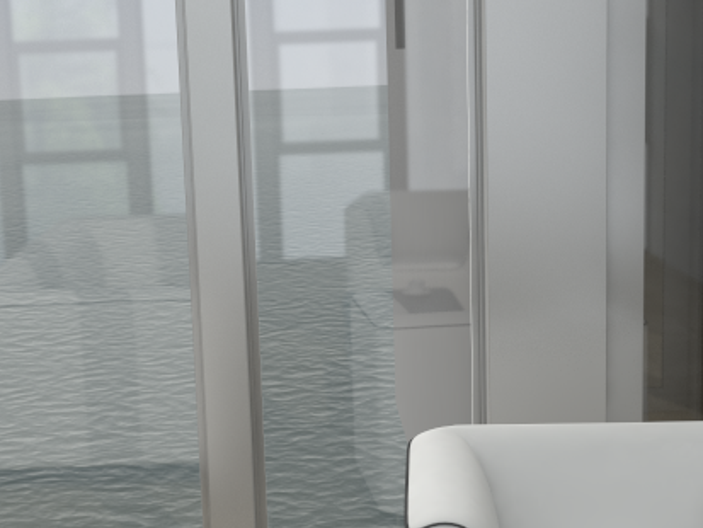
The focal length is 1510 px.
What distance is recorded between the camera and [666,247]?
12.7 feet

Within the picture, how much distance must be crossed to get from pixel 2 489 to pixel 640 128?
190 cm

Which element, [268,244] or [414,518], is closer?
[414,518]

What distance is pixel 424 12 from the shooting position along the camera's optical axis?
383 centimetres

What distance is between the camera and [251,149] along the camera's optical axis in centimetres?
386

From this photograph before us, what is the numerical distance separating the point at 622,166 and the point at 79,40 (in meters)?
1.39

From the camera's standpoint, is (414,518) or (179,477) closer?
(414,518)

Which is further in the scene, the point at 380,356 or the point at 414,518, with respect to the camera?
the point at 380,356

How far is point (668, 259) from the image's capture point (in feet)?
12.7

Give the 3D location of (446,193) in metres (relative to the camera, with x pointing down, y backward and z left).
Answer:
(-0.18, -3.90, -0.24)

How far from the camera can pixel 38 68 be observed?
150 inches

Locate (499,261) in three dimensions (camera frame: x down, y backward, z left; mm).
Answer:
(-5, -3812, -371)

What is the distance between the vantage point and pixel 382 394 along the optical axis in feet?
13.0

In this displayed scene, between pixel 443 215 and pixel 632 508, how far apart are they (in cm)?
105

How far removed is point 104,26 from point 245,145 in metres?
0.46

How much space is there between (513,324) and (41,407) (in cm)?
125

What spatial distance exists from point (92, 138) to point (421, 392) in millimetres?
1074

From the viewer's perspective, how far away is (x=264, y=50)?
3.83 m

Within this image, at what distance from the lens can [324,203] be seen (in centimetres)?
389

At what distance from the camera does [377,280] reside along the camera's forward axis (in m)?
3.92

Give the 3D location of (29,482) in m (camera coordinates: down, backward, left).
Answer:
(0.58, -3.96, 0.86)
